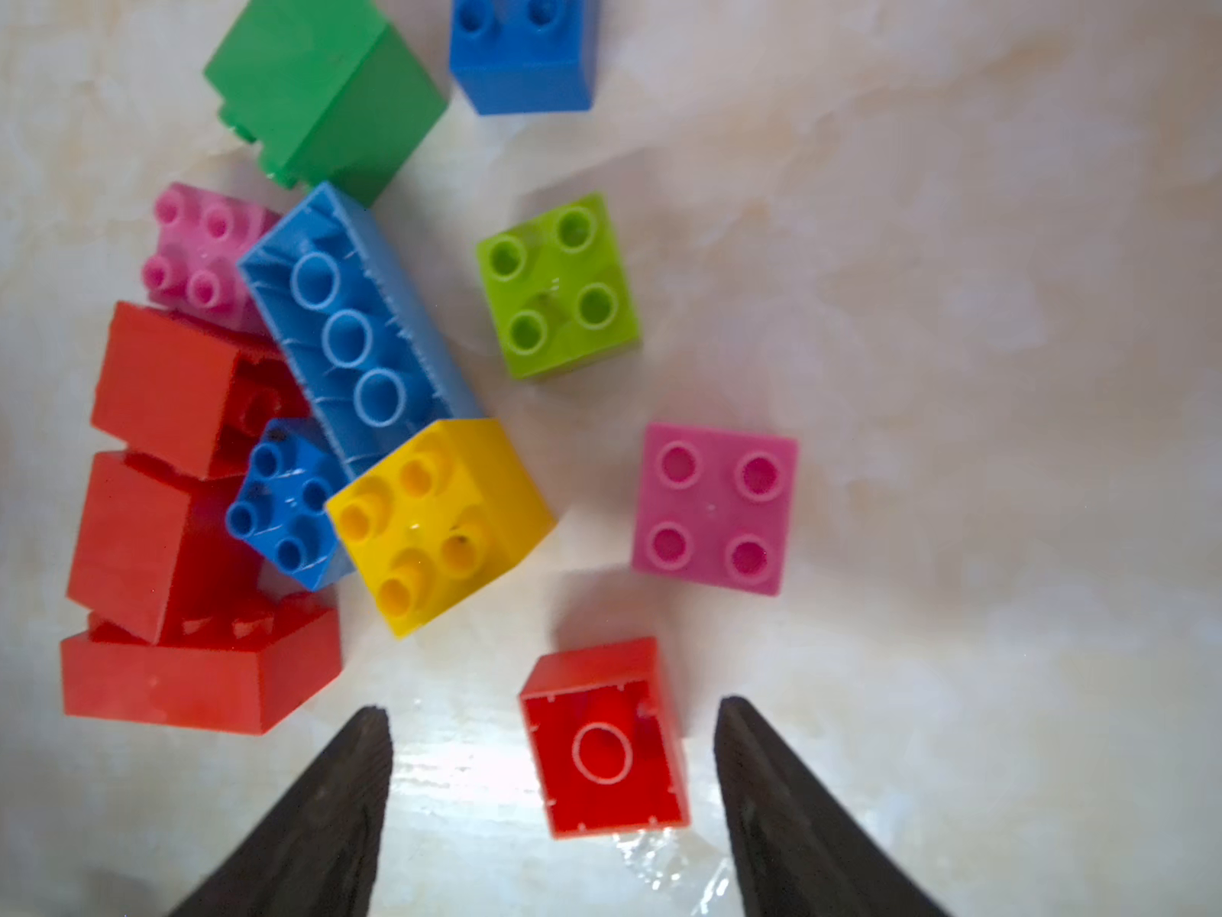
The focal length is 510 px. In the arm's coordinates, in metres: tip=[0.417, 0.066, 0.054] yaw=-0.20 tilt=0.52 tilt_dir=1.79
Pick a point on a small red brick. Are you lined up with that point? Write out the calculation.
Small red brick: pixel (604, 743)
Spot straight below the gripper: (578, 679)
Error right in the picture ~ 0.006 m
Error up in the picture ~ -0.013 m
Picture right, in the arm's axes = (cos(yaw), sin(yaw)) = (cos(-0.20), sin(-0.20)) = (0.980, -0.199)
Picture up, in the arm's axes = (-sin(yaw), cos(yaw)) = (0.199, 0.980)
Move = error right * picture right + error up * picture up = 0.006 * (0.980, -0.199) + (-0.013) * (0.199, 0.980) = (0.003, -0.014) m
Target = tip + move = (0.417, 0.066) + (0.003, -0.014) = (0.420, 0.052) m
Distance to move = sqrt(0.003**2 + (-0.014)**2) = 0.014 m
Lined up (within 0.02 m)? 0.014 < 0.02, so yes
